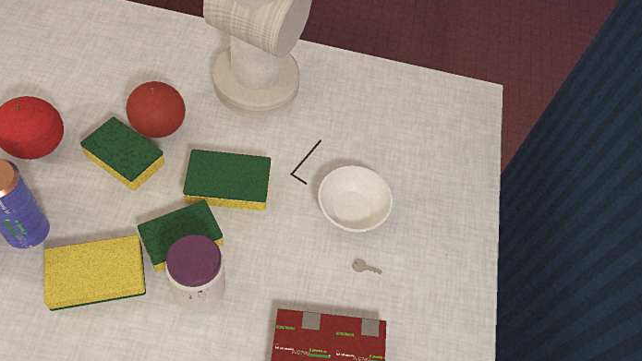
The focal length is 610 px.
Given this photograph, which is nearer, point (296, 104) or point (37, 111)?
point (37, 111)

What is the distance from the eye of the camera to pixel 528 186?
1.06 m

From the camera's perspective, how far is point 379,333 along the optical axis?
0.74m

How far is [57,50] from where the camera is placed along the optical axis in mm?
952

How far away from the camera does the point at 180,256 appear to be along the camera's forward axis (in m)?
0.70

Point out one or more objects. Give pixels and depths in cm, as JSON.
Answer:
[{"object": "jar", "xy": [196, 272], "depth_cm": 68.9}, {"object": "sponge", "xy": [123, 153], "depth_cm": 83.3}, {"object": "box", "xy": [328, 358], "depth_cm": 72.1}]

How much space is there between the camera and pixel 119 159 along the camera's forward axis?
0.83m

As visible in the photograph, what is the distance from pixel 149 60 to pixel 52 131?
0.21m

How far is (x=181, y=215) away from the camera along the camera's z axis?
0.80 metres

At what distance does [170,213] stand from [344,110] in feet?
1.04

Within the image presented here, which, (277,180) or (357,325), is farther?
(277,180)

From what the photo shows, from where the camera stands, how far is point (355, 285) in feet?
2.63

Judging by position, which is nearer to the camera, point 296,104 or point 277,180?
point 277,180

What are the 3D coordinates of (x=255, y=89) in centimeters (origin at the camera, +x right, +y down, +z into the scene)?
(-9.7, -13.6, 90.7)

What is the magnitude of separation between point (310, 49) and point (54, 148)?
42.1cm

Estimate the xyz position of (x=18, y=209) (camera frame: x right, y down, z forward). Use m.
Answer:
(-0.343, 0.032, 0.707)

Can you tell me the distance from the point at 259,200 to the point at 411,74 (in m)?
0.36

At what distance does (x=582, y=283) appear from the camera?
77.9cm
